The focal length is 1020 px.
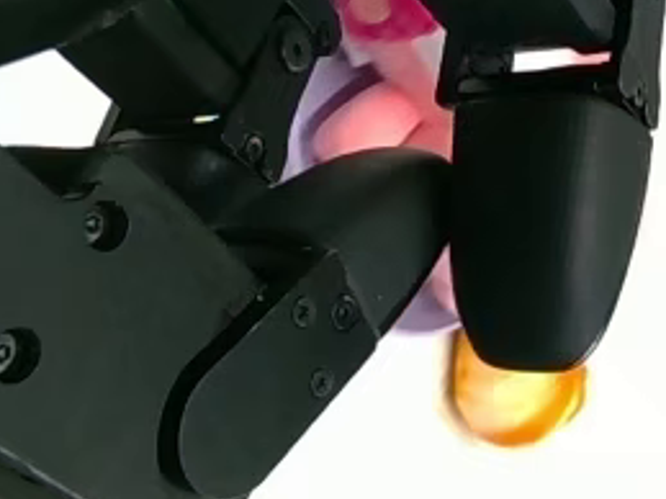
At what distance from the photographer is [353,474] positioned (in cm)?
47.4

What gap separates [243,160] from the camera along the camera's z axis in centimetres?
12.9

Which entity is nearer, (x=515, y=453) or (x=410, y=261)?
(x=410, y=261)

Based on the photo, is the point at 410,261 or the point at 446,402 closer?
the point at 410,261

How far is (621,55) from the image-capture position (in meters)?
0.13

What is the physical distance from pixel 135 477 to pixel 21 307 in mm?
20

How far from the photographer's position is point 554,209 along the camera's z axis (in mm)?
126

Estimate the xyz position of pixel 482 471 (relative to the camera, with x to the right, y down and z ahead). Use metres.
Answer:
(0.080, 0.118, 0.551)

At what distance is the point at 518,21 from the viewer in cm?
12.8

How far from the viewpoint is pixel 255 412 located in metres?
0.10

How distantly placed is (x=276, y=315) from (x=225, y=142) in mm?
31

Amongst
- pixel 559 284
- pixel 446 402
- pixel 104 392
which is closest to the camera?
pixel 104 392

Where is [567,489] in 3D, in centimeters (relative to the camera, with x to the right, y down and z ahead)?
(14.3, 14.7, 62.4)

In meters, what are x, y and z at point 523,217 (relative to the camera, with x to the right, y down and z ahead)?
(0.024, -0.004, 0.128)

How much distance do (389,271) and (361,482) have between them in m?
0.37

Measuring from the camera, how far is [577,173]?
0.413 ft

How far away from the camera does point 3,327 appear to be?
8.3 centimetres

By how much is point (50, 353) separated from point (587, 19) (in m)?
0.07

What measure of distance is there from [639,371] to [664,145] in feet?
0.50

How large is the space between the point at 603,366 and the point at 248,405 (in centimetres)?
55.9

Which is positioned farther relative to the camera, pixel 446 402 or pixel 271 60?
pixel 446 402

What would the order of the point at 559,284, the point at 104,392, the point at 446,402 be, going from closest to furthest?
the point at 104,392 → the point at 559,284 → the point at 446,402

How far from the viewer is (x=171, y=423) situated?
96mm
